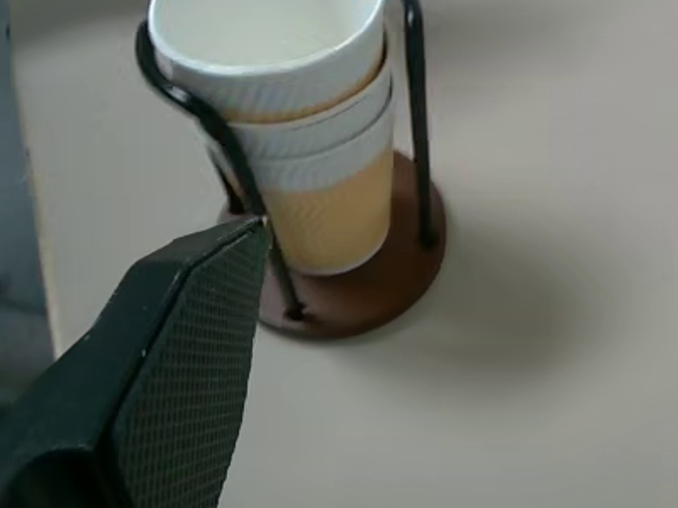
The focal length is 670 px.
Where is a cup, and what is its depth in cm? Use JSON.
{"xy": [265, 22], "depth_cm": 21.5}
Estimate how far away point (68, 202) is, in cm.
32.2
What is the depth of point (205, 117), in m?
0.19
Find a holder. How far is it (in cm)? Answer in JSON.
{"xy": [348, 303], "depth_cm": 27.6}
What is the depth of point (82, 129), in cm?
35.1
